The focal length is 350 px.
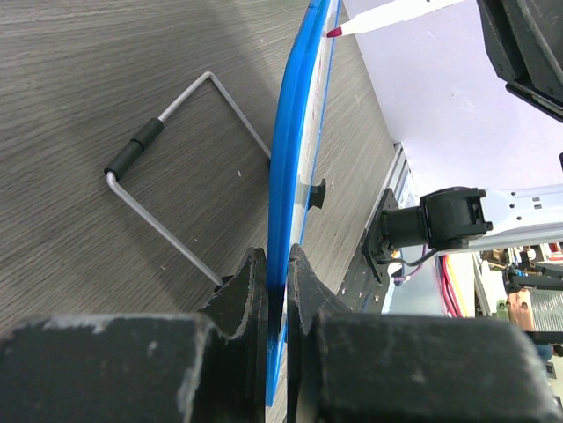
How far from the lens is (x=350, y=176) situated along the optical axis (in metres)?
0.520

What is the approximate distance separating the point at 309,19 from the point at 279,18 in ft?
1.142

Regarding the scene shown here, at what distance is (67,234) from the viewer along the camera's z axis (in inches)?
6.90

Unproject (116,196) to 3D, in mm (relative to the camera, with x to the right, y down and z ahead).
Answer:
(-97, -10, 202)

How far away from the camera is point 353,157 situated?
54.6 cm

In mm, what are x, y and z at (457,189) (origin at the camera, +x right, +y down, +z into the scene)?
(255, -35, 499)

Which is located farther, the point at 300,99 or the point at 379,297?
the point at 379,297

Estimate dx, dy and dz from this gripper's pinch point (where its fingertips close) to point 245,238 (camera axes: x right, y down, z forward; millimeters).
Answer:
(-27, 3, 142)

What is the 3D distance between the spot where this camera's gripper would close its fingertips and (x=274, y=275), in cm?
4.1

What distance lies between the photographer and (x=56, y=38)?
188 millimetres

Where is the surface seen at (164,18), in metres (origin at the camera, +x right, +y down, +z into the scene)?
(-0.089, -0.147, 0.258)

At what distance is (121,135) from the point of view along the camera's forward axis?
0.693 feet

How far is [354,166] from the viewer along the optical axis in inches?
21.51

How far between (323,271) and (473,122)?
53.3 cm

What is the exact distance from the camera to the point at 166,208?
0.230 metres

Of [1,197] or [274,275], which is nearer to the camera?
[274,275]

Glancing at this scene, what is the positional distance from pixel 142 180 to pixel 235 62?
16.5 centimetres

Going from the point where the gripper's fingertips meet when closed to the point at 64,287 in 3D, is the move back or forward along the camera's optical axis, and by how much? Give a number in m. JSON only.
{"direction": "forward", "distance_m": 0.021}

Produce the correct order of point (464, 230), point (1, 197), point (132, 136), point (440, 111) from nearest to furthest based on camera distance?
1. point (1, 197)
2. point (132, 136)
3. point (464, 230)
4. point (440, 111)

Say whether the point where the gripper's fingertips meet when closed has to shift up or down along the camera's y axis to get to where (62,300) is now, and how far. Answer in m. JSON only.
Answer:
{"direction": "down", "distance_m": 0.024}

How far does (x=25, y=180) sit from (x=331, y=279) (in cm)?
31.8

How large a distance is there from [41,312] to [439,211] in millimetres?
478

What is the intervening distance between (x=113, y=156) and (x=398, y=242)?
17.85 inches

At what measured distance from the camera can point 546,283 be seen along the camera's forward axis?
4.153ft

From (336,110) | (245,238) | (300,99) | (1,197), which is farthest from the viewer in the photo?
(336,110)

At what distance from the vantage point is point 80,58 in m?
0.197

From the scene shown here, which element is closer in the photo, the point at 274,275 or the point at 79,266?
the point at 274,275
